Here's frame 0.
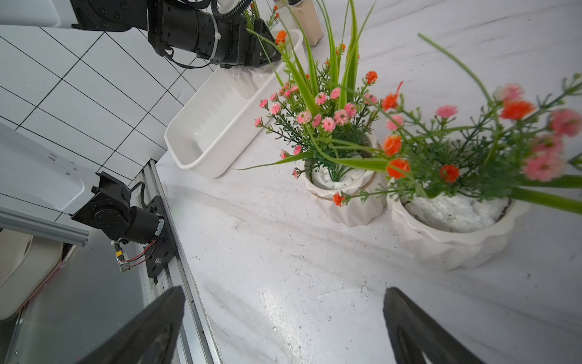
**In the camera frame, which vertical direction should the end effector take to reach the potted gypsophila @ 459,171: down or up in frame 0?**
Up.

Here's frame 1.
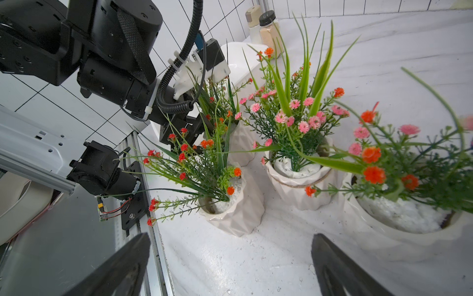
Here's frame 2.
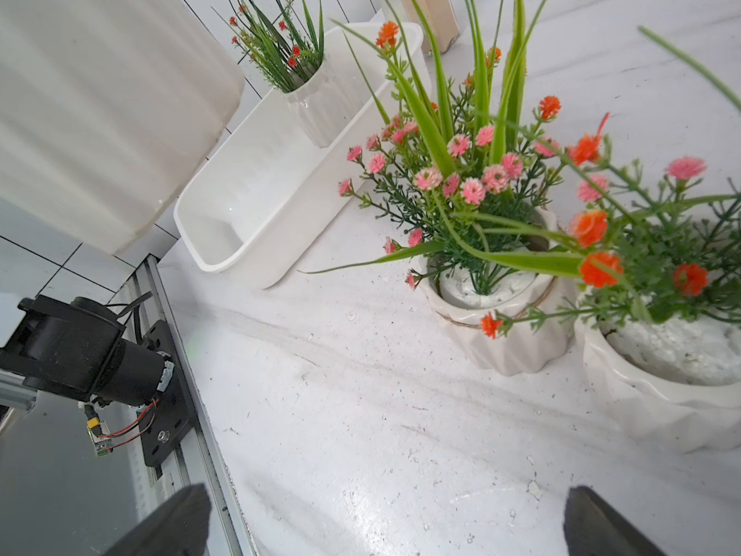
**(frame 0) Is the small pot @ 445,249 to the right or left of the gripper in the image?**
Right.

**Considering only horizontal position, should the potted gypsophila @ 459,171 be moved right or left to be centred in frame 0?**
Left.

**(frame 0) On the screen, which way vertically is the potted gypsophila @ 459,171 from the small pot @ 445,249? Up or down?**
Up.

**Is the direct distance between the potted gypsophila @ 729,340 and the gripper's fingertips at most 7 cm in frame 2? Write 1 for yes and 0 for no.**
0

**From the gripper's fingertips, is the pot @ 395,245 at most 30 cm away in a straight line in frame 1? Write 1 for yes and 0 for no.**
1

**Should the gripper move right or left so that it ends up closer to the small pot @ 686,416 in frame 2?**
Right.

